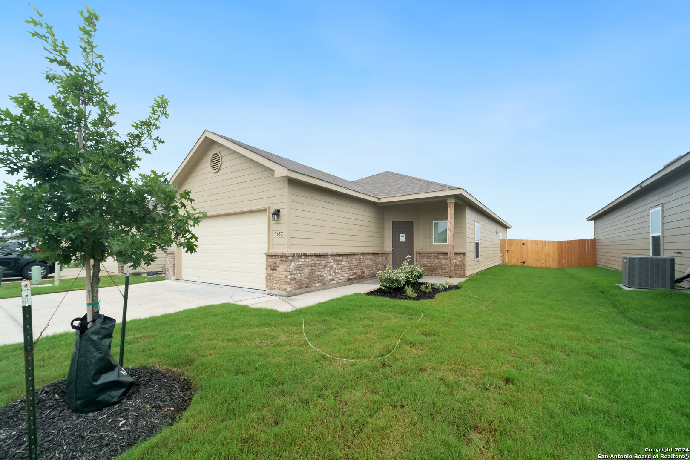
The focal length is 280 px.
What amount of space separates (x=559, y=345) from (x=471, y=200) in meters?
7.65

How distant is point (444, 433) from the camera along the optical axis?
2023mm

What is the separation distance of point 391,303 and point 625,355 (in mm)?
3628

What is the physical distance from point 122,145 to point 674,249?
41.0 ft

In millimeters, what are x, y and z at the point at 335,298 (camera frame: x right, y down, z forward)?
(-229, 1636, 6703)

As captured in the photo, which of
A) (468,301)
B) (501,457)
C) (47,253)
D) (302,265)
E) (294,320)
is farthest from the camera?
(302,265)

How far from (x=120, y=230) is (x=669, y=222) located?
12.7 meters

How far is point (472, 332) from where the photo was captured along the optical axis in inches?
167

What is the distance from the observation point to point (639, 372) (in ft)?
9.65

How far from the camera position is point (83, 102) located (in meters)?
2.50

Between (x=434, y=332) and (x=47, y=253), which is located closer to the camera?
(x=47, y=253)

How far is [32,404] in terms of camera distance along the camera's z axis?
164 cm

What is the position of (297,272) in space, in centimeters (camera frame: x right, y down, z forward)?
(-129, 114, 754)

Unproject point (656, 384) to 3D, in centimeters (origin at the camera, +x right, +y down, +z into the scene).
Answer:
(301, 149, 271)

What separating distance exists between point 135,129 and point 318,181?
540 cm

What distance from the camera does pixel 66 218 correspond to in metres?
2.28

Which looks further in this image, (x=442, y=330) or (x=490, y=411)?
(x=442, y=330)

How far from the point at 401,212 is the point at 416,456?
10351 mm

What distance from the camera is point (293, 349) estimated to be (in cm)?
362

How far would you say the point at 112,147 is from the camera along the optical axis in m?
2.58

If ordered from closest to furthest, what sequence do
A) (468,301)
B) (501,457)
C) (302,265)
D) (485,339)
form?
(501,457)
(485,339)
(468,301)
(302,265)

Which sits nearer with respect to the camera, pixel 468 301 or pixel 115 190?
pixel 115 190

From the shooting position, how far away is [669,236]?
808 cm
